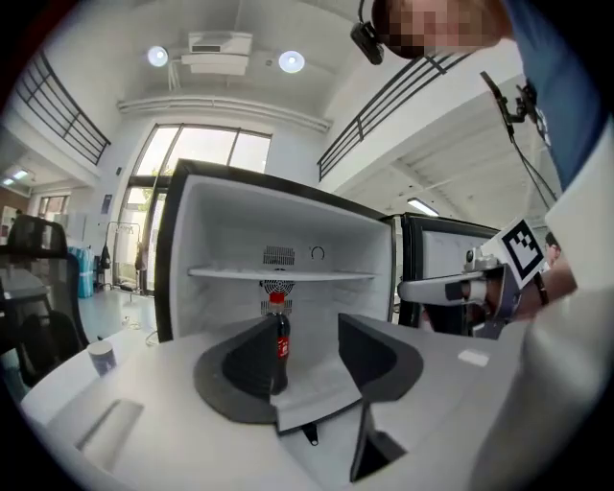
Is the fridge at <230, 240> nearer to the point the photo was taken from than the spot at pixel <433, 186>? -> yes
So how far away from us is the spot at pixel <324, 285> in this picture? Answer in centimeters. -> Approximately 44.7cm.
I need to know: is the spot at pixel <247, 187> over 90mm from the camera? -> yes
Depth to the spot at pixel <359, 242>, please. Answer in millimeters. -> Around 369mm.
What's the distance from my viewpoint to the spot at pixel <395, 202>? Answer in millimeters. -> Its depth is about 2844mm.
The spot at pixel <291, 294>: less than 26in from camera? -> yes
